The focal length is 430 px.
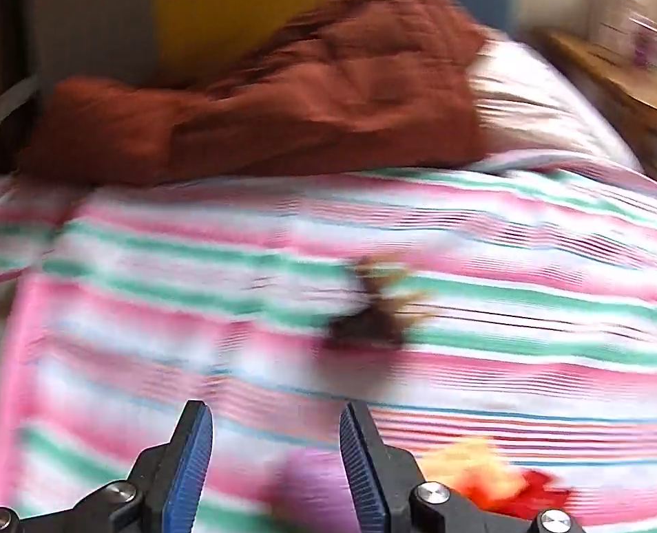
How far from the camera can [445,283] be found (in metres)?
0.303

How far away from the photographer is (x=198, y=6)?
28.83 inches

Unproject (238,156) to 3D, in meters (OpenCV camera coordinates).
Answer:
(-0.079, -0.100, 0.366)

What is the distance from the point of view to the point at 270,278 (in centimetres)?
30.1

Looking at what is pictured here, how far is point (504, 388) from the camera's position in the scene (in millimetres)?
243

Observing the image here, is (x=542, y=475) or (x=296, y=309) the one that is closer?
(x=542, y=475)

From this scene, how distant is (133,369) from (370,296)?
6.09 inches

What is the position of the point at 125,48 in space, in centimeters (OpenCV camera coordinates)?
(-43.4, -50.4, 78.3)

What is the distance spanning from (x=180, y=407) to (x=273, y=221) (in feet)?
0.564

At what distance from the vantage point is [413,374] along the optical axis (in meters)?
0.252

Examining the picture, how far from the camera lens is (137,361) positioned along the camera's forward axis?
0.814 ft

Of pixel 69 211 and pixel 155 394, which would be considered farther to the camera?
pixel 69 211

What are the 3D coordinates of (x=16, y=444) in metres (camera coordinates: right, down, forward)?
(-0.182, 0.104, 0.183)

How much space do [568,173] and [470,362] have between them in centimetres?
28.8

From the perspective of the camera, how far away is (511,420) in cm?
22.9

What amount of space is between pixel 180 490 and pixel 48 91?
3.696ft

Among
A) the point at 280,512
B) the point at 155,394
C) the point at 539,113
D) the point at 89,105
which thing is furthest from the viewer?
the point at 539,113

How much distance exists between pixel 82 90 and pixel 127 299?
223 mm

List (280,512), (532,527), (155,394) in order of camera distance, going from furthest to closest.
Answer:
(155,394), (280,512), (532,527)

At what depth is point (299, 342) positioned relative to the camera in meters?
0.265

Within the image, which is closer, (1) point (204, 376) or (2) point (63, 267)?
(1) point (204, 376)

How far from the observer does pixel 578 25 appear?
3.019 feet

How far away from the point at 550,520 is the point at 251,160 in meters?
0.356
